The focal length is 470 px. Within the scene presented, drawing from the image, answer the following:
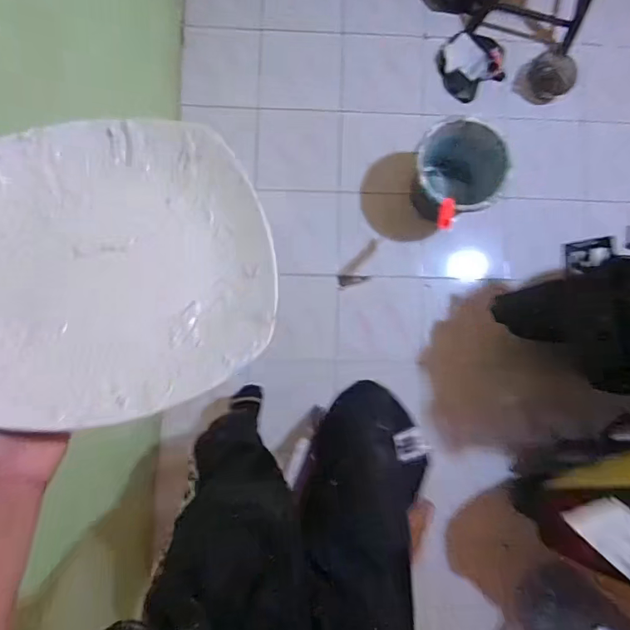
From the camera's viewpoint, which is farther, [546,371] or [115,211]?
[546,371]

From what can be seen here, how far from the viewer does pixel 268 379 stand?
5.553ft

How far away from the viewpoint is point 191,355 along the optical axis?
35.6 centimetres

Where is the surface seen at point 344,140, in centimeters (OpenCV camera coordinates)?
(10.4, -61.4, 161.9)

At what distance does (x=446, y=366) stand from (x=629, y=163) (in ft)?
2.756

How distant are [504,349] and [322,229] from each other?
0.756 metres

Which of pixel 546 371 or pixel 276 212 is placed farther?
pixel 276 212

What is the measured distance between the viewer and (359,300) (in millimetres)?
1627

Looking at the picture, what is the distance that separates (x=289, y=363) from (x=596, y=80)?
156.3cm

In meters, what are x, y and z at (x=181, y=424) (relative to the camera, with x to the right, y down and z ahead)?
(-0.432, 0.351, 1.585)

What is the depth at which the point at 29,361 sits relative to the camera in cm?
33.6

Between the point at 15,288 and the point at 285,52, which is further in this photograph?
the point at 285,52

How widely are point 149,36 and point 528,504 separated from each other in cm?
181.6

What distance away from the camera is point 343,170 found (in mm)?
1643

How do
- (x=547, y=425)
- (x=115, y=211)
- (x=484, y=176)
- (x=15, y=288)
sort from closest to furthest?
(x=15, y=288) → (x=115, y=211) → (x=484, y=176) → (x=547, y=425)

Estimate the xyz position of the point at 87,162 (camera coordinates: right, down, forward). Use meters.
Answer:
(-0.181, -0.123, 0.380)

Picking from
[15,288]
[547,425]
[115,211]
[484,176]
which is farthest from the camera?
[547,425]

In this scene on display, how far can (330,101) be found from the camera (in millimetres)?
1647

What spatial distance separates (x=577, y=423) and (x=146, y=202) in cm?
149.2

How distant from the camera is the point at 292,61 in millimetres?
1632

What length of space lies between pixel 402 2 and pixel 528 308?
3.845ft

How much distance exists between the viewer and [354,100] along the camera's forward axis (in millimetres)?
1656

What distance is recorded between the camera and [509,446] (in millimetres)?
1597
